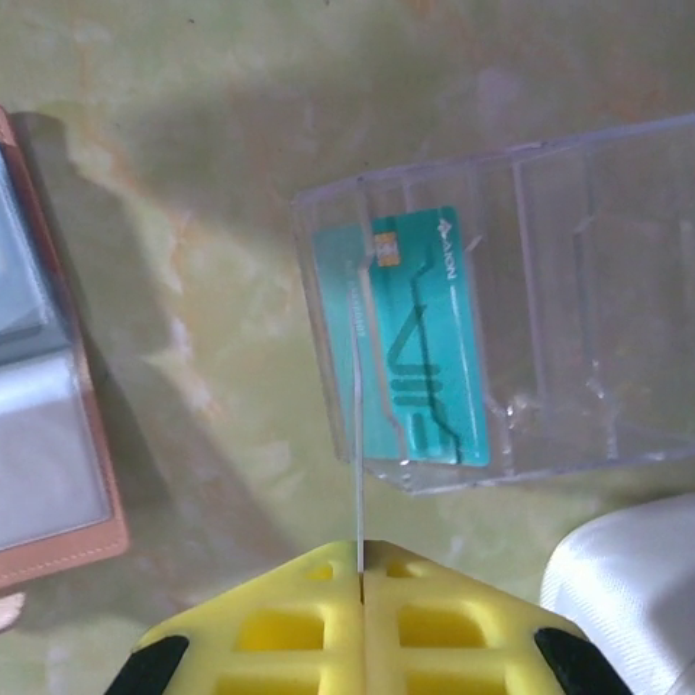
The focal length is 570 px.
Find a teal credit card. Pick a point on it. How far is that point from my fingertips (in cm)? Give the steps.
Where the fingertips would meet: at (360, 569), depth ≈ 9.3 cm
Teal credit card: at (419, 274), depth ≈ 18.2 cm
Ahead = object depth - fingertip depth = 18.2 - 9.3 = 8.9 cm
Right of the fingertips ≈ 2.0 cm
Down from the fingertips ≈ -6.0 cm
Straight-line distance = sqrt(ahead^2 + right^2 + down^2) = sqrt(8.9^2 + 2.0^2 + (-6.0)^2) = 10.9 cm
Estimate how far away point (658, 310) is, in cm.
23.7
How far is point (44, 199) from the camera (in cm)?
19.4
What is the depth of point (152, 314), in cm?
20.6
